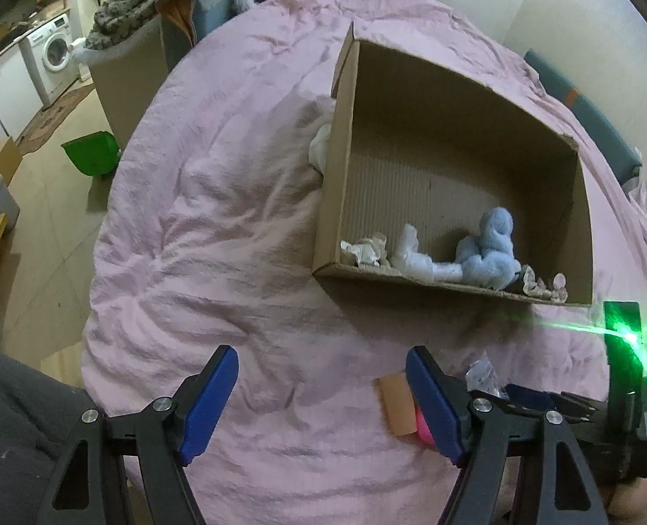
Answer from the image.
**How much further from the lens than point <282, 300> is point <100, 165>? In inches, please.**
21.2

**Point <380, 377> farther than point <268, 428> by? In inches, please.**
1.1

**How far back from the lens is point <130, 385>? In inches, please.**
6.5

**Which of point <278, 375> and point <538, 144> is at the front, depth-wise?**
point <278, 375>

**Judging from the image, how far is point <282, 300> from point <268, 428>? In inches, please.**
3.9

